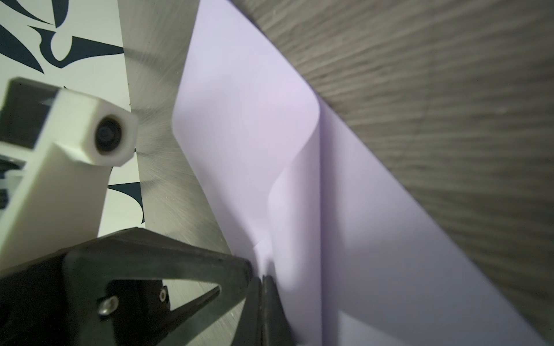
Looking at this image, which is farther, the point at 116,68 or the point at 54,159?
the point at 116,68

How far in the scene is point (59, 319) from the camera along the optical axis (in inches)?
3.09

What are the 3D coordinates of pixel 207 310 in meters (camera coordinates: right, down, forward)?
(-0.028, 0.062, 0.095)

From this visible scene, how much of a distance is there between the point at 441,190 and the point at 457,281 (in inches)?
0.72

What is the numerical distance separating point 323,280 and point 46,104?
0.457 feet

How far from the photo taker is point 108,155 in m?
0.104

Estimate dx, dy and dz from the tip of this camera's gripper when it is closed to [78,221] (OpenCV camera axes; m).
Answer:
(-0.098, -0.028, 0.008)

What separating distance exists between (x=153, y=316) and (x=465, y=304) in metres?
0.120

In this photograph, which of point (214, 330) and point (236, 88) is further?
point (214, 330)

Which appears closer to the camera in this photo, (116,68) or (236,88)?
(236,88)

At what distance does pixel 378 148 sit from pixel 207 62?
0.096 m

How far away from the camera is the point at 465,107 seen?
3.8 cm

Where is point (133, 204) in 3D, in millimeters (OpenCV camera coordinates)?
(-369, 76, 542)

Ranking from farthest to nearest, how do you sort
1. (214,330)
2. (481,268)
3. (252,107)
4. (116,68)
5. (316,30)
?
(116,68) → (214,330) → (252,107) → (316,30) → (481,268)

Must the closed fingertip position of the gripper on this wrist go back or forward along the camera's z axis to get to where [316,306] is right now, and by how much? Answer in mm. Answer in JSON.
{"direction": "back", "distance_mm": 22}

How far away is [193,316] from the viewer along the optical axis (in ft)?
0.307

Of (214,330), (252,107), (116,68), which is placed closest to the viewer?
(252,107)

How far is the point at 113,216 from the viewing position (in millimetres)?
523

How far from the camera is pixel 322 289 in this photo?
0.229 feet

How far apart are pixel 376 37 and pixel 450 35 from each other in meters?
0.015

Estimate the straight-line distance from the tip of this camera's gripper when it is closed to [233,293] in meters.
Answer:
0.016

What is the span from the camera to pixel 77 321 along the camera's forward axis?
0.080m

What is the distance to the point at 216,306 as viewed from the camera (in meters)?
0.096

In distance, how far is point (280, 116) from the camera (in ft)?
0.236

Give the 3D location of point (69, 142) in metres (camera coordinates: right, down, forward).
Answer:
(-0.088, -0.014, 0.087)

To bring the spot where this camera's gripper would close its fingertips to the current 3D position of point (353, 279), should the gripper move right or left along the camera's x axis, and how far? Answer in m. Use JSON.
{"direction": "right", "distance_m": 0.028}

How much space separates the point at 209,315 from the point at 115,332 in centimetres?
4.0
